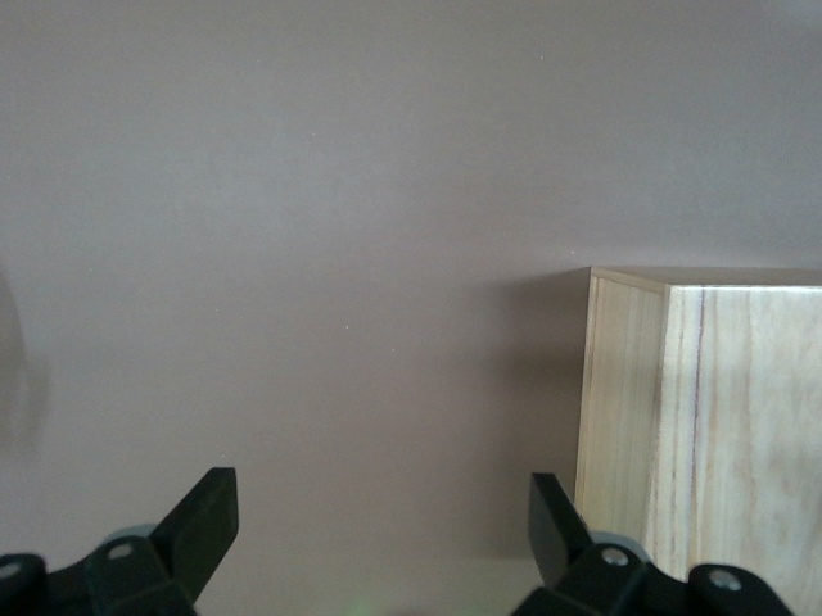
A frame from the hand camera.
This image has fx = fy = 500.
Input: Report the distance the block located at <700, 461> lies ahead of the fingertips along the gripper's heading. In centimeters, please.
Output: 26.6 cm.
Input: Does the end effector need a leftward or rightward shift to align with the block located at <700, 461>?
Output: Right.
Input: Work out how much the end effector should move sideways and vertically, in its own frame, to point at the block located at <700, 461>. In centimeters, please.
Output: 26.2 cm to the right and 9.2 cm down.
